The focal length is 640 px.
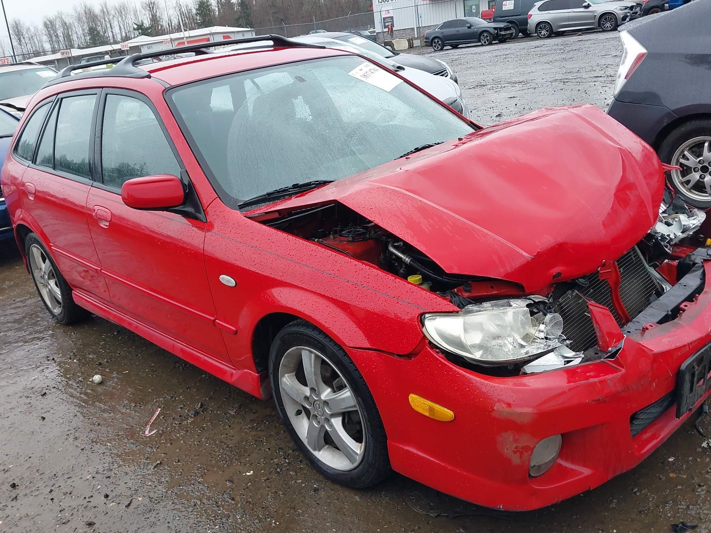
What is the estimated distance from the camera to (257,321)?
2.76m

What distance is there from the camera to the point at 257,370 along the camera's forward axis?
9.66 feet

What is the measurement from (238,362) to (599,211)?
1.73 meters

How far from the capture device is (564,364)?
6.92ft

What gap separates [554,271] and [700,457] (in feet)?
3.48

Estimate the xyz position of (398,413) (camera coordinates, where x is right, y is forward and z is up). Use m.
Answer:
(0.15, 2.29, -0.53)

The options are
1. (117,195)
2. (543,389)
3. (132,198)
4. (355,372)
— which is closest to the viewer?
(543,389)

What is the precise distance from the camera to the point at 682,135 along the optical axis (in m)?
4.72

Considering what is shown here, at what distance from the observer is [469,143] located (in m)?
2.85

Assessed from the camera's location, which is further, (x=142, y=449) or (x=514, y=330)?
(x=142, y=449)

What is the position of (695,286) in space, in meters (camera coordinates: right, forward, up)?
(1.37, 2.58, -0.08)

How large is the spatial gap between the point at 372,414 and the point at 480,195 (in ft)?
3.03

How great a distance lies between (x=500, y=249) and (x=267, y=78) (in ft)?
5.79

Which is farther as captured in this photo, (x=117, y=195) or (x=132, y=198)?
(x=117, y=195)

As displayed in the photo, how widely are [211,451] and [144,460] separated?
1.12 feet

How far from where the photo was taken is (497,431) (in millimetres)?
2035

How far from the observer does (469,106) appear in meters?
11.4

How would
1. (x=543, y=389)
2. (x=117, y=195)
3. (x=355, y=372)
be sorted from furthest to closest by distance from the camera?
(x=117, y=195) → (x=355, y=372) → (x=543, y=389)

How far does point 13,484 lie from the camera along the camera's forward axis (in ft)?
10.3

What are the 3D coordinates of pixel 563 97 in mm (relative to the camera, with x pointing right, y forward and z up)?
(3446, 10644, 2792)

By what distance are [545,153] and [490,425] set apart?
123cm

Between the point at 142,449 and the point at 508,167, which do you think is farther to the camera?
the point at 142,449

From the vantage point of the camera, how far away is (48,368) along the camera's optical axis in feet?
14.1
